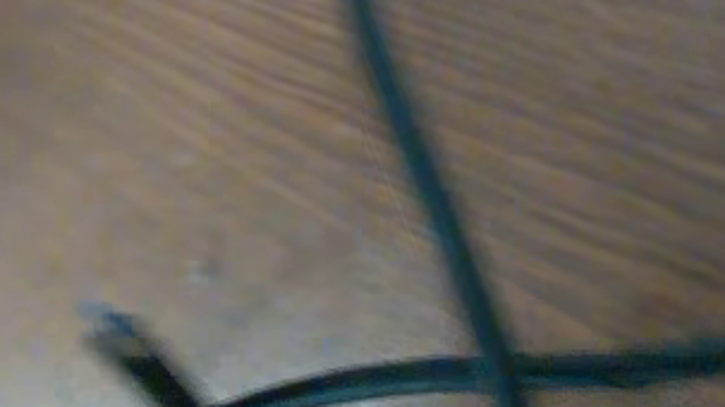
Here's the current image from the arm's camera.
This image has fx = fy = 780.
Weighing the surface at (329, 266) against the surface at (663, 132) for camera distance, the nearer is the surface at (663, 132).
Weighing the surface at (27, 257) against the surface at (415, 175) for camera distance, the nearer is the surface at (415, 175).
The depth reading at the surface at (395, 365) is 0.17 m.
